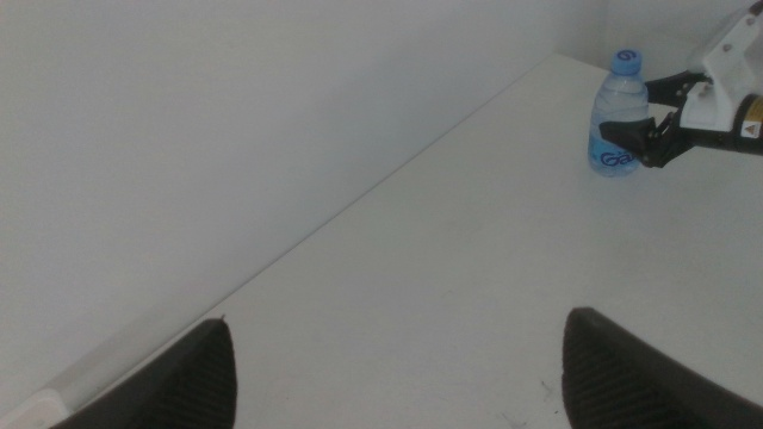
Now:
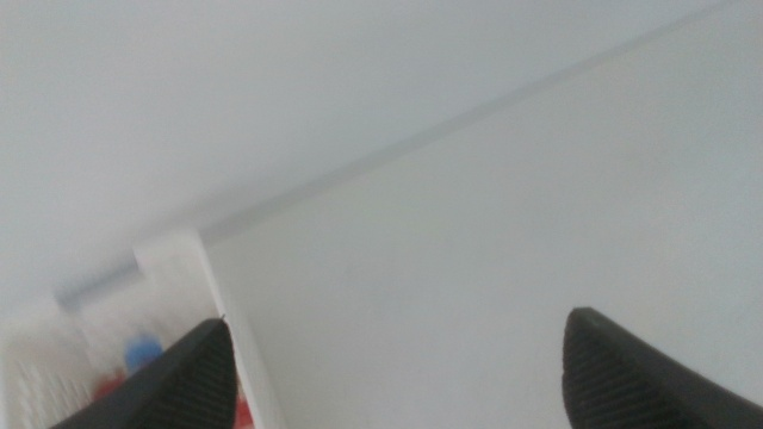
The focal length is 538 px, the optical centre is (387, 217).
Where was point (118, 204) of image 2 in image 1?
out of view
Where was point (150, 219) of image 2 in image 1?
[25, 394]
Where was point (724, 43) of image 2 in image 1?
[506, 116]
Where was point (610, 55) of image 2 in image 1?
[421, 147]
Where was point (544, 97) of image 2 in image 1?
[376, 192]
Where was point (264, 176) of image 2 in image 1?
[131, 324]
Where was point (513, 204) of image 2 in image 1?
[366, 287]
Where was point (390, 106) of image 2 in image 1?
[236, 231]
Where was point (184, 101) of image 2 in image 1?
[29, 271]
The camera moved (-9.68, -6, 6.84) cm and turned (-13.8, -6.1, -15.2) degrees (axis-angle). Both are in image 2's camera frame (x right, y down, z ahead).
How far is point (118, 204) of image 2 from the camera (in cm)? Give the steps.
In image 1: out of view, so can't triangulate
Depth by eye ≈ 55.1 cm
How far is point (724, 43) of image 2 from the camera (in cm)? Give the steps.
In image 1: (506, 116)
Lens distortion: small
With the camera's turn undone = (506, 116) rotated by (13.8, 6.1, 15.2) degrees = (622, 16)
Disparity in x = 622 − 724 = -102 px
Pixels from centre = 622 − 387 = 235 px
Depth = (focal length × move right − pixels from centre × move ahead) / disparity = (538 × (-9.68) − 235 × 6.84) / (-102) = (-5207.84 − 1607.4) / (-102) = -6815.24 / (-102) = 66.8 cm
